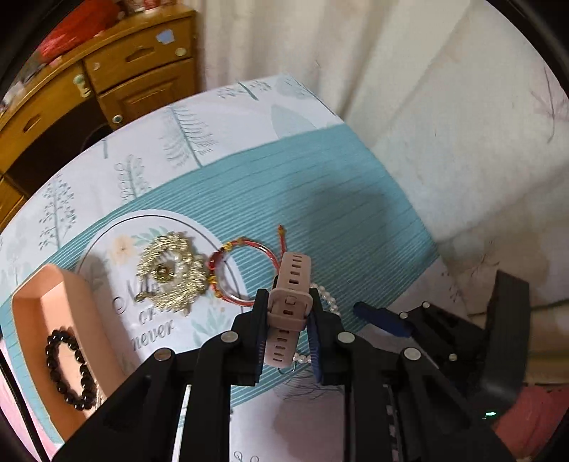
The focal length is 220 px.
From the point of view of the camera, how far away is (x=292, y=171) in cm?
23.9

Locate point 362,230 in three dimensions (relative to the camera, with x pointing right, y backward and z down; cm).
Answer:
(8.7, -23.1, -1.2)

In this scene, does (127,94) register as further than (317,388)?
Yes

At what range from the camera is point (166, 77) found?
1.595ft

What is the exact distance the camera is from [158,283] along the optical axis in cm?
17.6

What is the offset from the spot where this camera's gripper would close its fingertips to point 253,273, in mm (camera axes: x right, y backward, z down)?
(-27, -66, -5)

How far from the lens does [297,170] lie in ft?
0.787

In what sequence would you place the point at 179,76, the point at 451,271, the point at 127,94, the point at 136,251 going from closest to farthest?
the point at 136,251 → the point at 451,271 → the point at 127,94 → the point at 179,76

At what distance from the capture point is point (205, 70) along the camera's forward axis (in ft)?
1.586

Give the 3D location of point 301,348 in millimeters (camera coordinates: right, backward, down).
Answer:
(16, -182, 97)

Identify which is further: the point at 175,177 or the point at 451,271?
the point at 451,271

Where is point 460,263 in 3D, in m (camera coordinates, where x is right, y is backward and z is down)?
(0.248, -0.231, 0.031)

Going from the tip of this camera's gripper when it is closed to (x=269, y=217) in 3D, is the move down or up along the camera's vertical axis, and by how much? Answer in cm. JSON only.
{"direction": "up", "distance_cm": 5.8}

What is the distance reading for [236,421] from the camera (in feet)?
0.489

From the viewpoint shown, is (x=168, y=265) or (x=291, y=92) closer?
(x=168, y=265)

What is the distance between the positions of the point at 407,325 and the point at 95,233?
323 millimetres

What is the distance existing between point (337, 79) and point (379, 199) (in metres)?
0.190

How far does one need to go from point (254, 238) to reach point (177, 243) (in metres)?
0.073

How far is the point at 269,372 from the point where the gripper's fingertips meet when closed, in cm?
9.3

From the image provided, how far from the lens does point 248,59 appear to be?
1.054 ft

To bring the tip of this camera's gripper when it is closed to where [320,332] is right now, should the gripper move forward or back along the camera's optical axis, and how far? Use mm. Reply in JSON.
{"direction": "back", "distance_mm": 49}

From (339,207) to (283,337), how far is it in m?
0.168

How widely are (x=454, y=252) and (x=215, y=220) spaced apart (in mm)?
305

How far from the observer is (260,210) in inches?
8.54

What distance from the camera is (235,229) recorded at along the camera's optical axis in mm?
206

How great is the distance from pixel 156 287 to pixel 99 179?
16.5 centimetres

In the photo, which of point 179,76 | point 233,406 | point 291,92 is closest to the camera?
point 233,406
